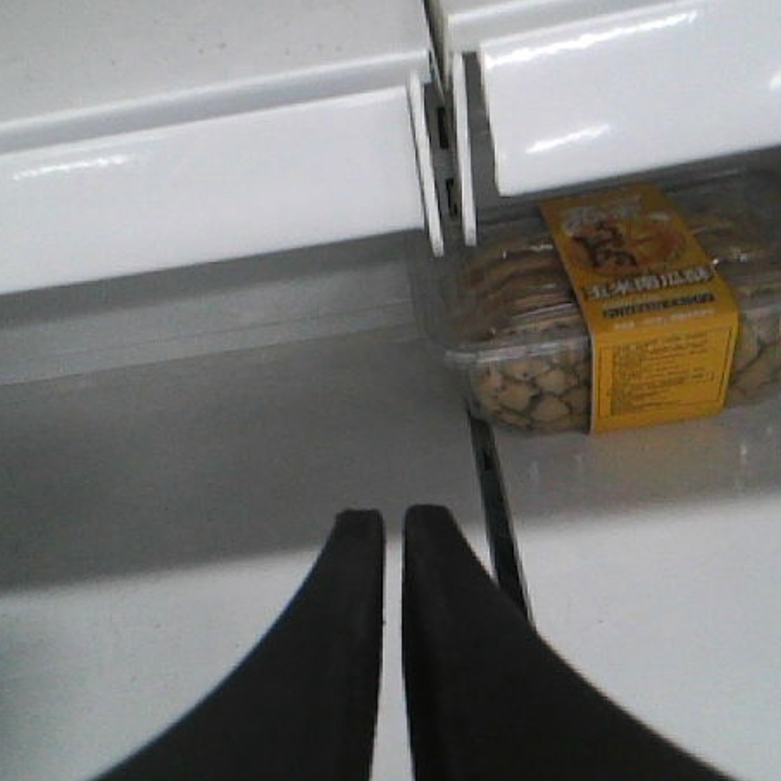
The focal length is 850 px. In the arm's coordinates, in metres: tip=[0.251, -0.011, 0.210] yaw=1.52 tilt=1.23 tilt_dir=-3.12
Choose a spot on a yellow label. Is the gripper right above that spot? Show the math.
Yellow label: at (657, 307)
Going straight down, the gripper lands at: (391, 570)
Error right in the picture ≈ 0.105 m
Error up in the picture ≈ 0.274 m
Picture right, in the arm's axes = (cos(yaw), sin(yaw)) = (cos(1.52), sin(1.52)) = (0.051, 0.999)
Picture up, in the arm's axes = (-sin(yaw), cos(yaw)) = (-0.999, 0.051)
Move = error right · picture right + error up · picture up = 0.105 · (0.051, 0.999) + 0.274 · (-0.999, 0.051) = (-0.268, 0.119) m
Goal = tip + move = (0.251, -0.011) + (-0.268, 0.119) = (-0.017, 0.108) m
Length of the move = √((-0.268)² + 0.119²) = 0.293 m
Lined up (within 0.02 m)? 0.293 ≥ 0.02, so no
